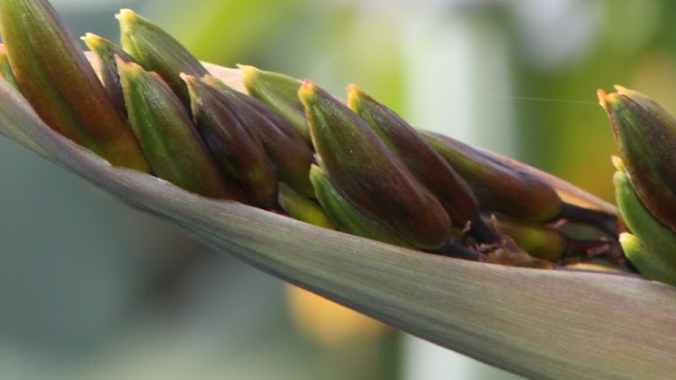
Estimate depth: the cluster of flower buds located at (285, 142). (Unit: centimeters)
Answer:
20.6
